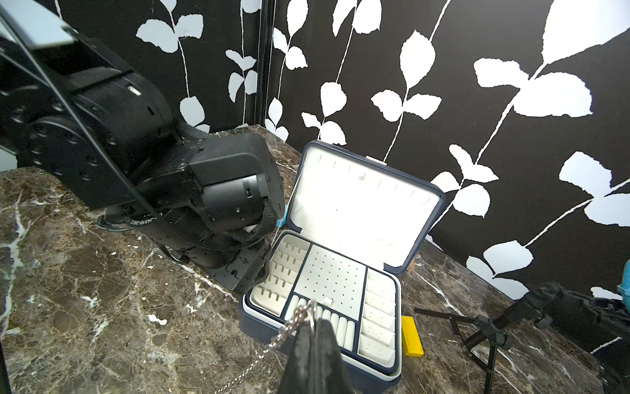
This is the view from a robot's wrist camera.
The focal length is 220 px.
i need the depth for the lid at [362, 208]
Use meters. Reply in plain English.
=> The camera is separated from the lid at [362, 208] by 0.370 meters.
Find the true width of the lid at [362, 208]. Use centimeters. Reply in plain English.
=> The lid at [362, 208] has a width of 22.5 centimeters.
